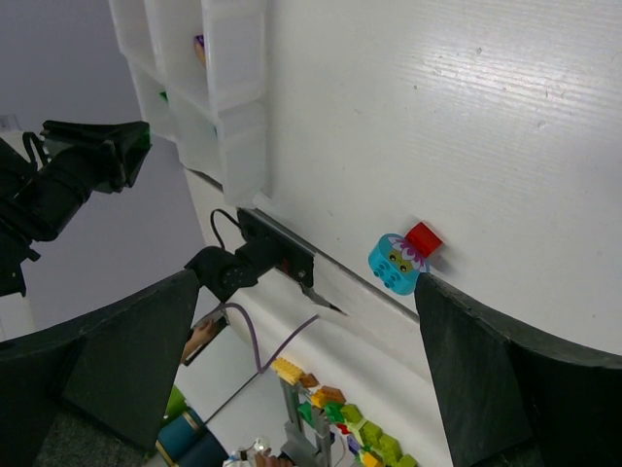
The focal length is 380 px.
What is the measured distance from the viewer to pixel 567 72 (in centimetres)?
24.6

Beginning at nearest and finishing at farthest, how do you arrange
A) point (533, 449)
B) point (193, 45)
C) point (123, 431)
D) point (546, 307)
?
point (533, 449), point (123, 431), point (546, 307), point (193, 45)

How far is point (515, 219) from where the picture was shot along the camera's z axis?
32.5 cm

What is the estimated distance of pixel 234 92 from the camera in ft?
1.478

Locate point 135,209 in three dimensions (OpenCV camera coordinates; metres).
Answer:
(-0.378, -0.045, 0.785)

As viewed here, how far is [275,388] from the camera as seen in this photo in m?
2.356

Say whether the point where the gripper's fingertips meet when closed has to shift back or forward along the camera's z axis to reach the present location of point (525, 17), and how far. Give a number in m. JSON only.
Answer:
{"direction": "forward", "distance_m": 0.099}

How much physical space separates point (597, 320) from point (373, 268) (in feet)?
0.659

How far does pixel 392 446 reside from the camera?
737 millimetres

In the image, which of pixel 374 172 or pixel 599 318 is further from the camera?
pixel 374 172

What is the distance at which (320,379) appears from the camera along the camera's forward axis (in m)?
0.877

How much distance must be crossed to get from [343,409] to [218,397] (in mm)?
1756

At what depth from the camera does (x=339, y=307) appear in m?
0.623

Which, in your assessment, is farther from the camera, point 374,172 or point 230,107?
point 230,107

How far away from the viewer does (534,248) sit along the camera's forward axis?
1.065 ft

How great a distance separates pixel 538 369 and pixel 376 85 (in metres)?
0.339

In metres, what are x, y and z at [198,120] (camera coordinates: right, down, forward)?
(-0.178, -0.166, 0.567)

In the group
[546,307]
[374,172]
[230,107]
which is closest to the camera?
[546,307]

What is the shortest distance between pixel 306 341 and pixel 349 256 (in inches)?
14.10

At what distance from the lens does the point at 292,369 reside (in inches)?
36.79

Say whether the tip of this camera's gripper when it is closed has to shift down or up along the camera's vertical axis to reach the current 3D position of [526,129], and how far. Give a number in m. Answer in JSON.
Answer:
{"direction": "up", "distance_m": 0.094}

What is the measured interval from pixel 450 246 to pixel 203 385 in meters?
2.335

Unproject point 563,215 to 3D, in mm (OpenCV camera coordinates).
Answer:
(190, -12, 293)

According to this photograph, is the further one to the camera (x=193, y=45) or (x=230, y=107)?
(x=193, y=45)

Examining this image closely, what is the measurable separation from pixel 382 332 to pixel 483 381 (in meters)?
0.495

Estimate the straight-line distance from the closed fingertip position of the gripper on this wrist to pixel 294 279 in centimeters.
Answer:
55.2

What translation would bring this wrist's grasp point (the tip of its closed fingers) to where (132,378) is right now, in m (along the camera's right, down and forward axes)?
(-0.043, 0.020, -0.050)
